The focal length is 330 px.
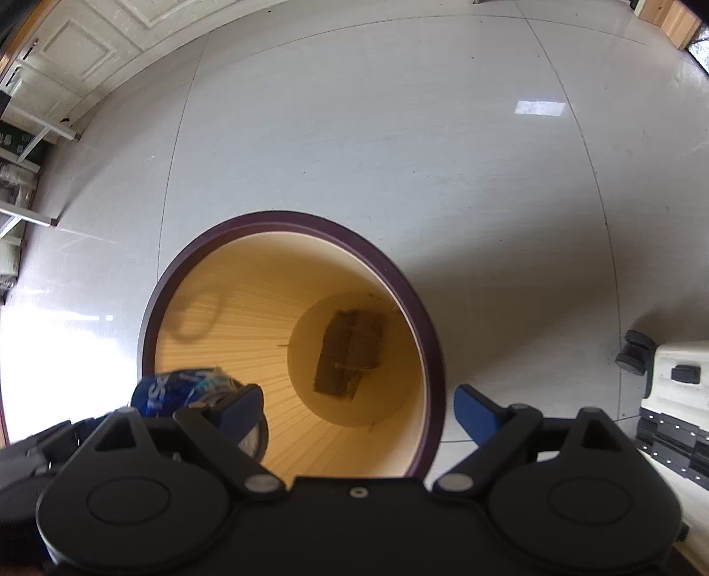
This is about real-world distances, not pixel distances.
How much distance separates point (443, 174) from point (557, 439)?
1.438ft

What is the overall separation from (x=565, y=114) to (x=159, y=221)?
0.78 m

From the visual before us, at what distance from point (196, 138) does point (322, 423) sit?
0.60 metres

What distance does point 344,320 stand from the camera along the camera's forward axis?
447mm

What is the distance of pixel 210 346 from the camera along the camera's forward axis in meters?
0.30

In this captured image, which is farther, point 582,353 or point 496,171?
point 496,171

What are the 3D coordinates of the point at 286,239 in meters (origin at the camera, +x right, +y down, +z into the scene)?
(-0.054, -0.049, 0.229)

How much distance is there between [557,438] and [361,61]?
64.7 centimetres

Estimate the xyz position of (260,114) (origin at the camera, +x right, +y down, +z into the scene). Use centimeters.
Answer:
(-19.2, -36.5, 52.6)

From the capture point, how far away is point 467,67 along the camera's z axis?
44.5 centimetres

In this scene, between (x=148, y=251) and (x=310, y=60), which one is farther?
(x=148, y=251)

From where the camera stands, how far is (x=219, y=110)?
55.3 cm

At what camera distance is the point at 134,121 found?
0.63 metres

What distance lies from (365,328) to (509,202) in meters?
0.27

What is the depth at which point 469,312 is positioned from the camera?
0.42 metres

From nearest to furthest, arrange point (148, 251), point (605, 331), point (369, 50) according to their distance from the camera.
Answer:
point (605, 331) → point (369, 50) → point (148, 251)

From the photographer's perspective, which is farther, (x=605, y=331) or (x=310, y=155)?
(x=310, y=155)

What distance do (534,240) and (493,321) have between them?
0.424 feet

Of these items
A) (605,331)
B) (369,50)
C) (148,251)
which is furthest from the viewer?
(148,251)

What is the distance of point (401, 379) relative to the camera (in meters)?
0.42

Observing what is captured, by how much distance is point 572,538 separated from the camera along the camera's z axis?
3.6 centimetres

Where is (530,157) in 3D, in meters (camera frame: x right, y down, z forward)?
(0.254, -0.227, 0.415)

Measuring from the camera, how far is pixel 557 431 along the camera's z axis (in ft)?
0.25
